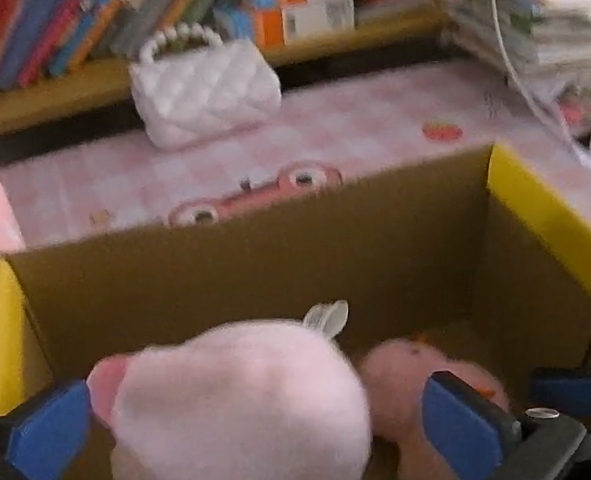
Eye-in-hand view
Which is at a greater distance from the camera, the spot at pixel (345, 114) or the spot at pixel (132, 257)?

The spot at pixel (345, 114)

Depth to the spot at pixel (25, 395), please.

Approx. 204 millimetres

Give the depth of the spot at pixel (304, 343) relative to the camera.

Approx. 169 millimetres

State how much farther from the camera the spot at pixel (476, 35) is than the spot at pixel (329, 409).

Approx. 430 millimetres

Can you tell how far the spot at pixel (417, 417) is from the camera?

Approx. 248 millimetres

